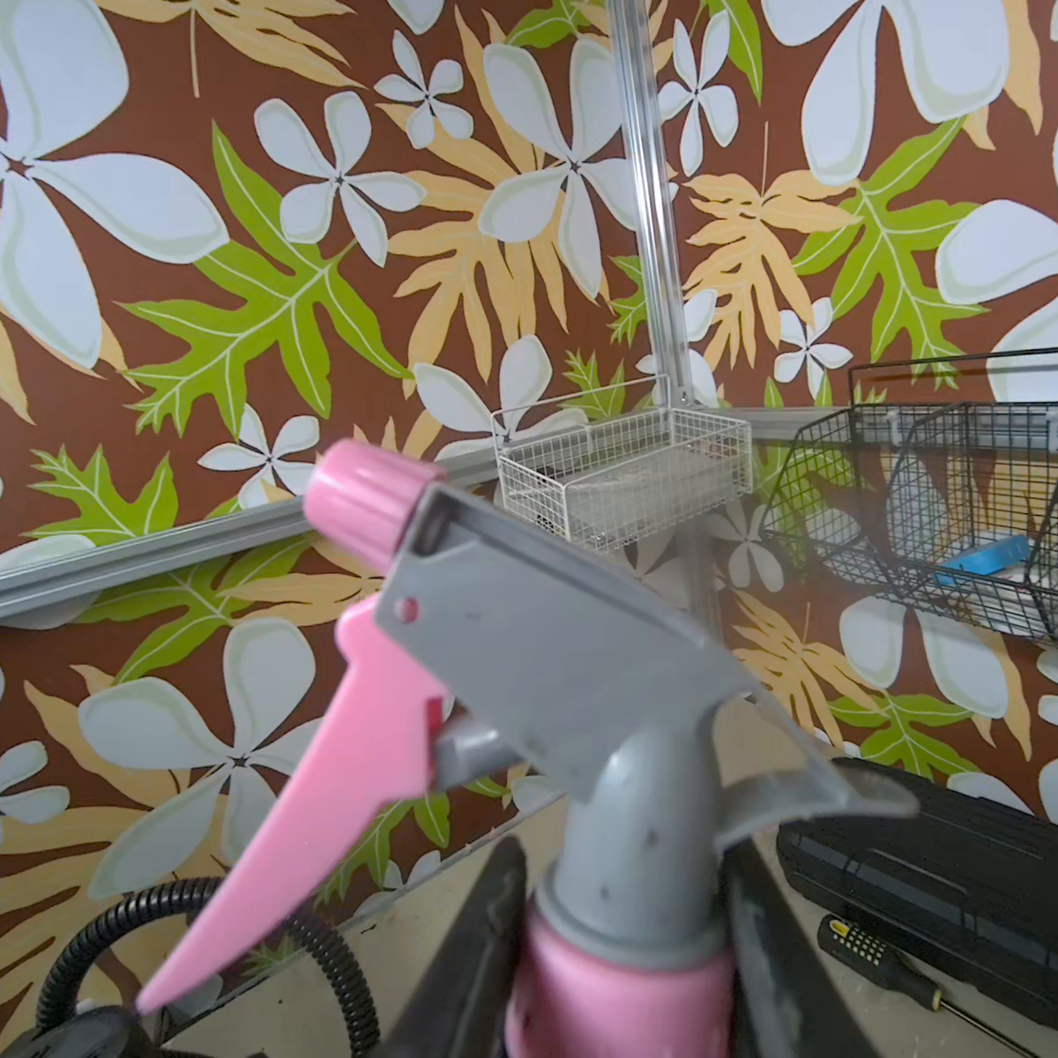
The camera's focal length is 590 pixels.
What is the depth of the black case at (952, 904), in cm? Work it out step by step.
Physical span ≈ 14.5 cm
Opposite edges: (923, 960), (1004, 805)
Apparent span = √((1004 − 923)² + (960 − 805)²) = 175 px
Depth = focal length × physical span ÷ apparent span = 590 × 14.5 ÷ 175 = 48.9 cm
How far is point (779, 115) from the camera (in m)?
0.593
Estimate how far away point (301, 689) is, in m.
0.615
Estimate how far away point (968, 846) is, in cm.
50.1
